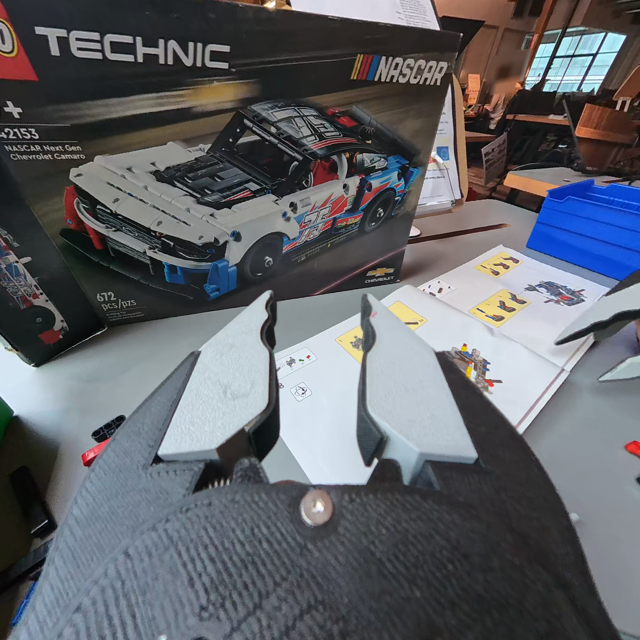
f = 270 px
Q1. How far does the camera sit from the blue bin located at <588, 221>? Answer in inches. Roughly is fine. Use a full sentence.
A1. Looking through the camera, the blue bin located at <588, 221> is about 17 inches away.

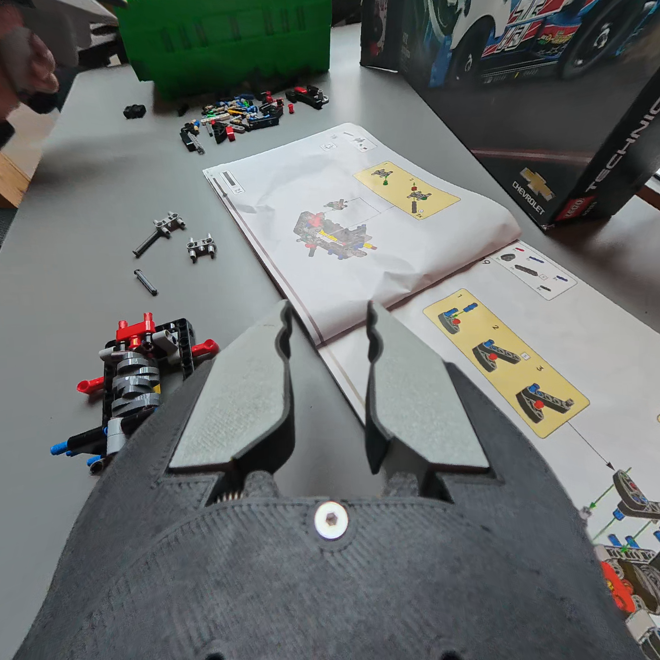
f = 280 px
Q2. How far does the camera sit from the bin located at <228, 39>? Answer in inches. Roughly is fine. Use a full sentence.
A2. Looking through the camera, the bin located at <228, 39> is about 15 inches away.

